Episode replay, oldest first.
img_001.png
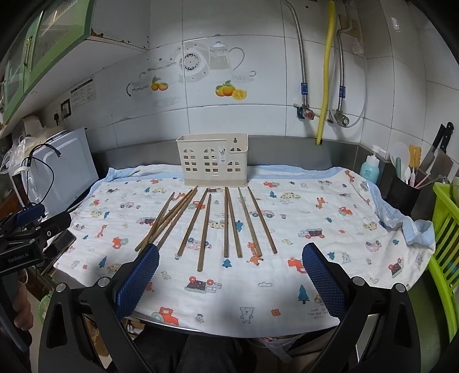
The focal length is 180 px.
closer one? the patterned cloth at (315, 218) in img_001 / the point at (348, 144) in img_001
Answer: patterned cloth at (315, 218) in img_001
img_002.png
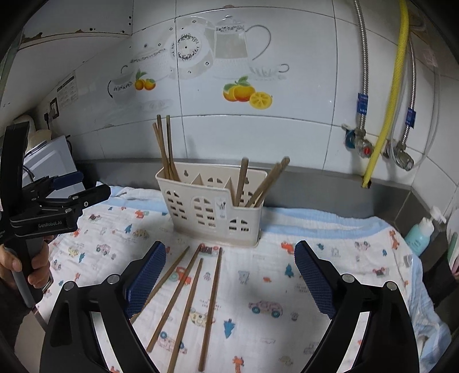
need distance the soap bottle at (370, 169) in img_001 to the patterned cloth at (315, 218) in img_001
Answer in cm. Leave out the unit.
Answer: 27.4
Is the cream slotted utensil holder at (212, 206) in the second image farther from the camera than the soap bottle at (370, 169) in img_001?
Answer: No.
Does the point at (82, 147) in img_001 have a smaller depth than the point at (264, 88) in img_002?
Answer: No.
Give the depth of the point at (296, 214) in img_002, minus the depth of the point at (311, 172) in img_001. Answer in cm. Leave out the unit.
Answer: -17.4
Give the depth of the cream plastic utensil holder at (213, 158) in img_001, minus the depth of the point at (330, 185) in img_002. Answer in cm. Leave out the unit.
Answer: 10.8
